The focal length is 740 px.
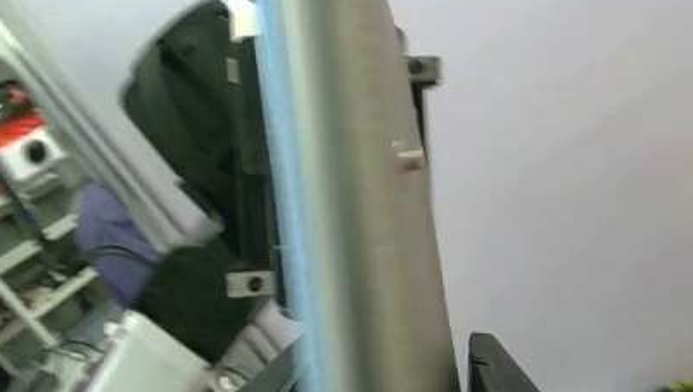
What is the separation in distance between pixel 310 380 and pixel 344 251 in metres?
0.019

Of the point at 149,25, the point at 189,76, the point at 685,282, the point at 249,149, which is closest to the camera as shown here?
the point at 249,149

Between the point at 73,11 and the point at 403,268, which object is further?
the point at 73,11

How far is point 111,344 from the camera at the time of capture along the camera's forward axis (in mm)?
435

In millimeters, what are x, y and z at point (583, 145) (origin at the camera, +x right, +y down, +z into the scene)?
(207, -44, 635)

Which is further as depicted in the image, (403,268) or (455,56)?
(455,56)

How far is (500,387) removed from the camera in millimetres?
107

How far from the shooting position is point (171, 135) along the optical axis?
0.375m

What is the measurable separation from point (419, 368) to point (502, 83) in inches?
22.39

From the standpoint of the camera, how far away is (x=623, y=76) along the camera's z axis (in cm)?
60.3

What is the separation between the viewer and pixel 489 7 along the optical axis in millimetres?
622

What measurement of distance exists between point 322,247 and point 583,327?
25.58 inches

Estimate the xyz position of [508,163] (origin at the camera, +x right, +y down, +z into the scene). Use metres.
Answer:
(0.148, -0.029, 0.664)

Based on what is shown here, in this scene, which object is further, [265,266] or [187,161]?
[187,161]

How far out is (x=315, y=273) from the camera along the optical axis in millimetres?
102

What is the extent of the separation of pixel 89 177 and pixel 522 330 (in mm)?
467

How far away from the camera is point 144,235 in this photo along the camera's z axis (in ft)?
2.613

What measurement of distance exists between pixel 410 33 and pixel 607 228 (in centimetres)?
24.7

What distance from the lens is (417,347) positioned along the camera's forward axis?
0.100 m

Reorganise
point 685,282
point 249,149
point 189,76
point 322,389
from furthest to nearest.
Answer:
point 685,282 > point 189,76 > point 249,149 > point 322,389

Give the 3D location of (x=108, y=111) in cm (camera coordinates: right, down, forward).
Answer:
(-23.4, -8.2, 77.8)

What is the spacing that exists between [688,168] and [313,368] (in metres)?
0.591

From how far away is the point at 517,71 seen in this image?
2.075 feet
